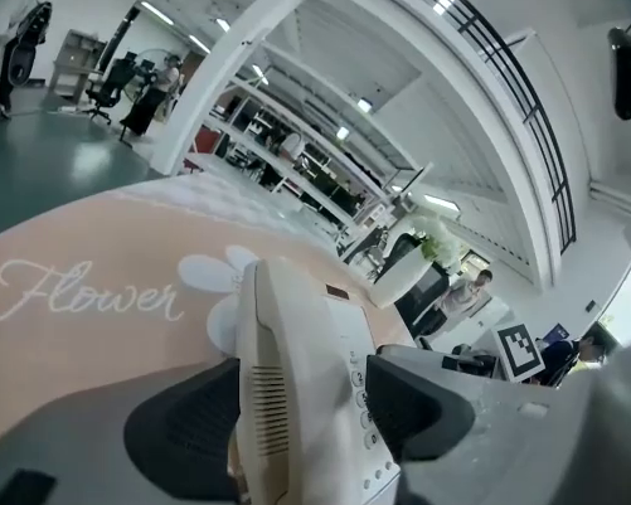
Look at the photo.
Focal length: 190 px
**Is the point at (153, 360) at less than 6.1 centimeters from the camera? Reply YES or NO.**
NO

**What's the as-the-crow-flies distance from the point at (153, 360) to the point at (166, 281)?**
The direct distance between the point at (153, 360) and the point at (166, 281) works out to 7.9 centimeters.

**Is it the point at (441, 105) or the point at (198, 282) that's closer to the camera?**
Looking at the point at (441, 105) and the point at (198, 282), what sits nearer the lens is the point at (198, 282).

**What's the distance from my viewpoint to the point at (166, 281)?**
The z-distance from the camera to the point at (166, 281) is 15.1 centimeters.

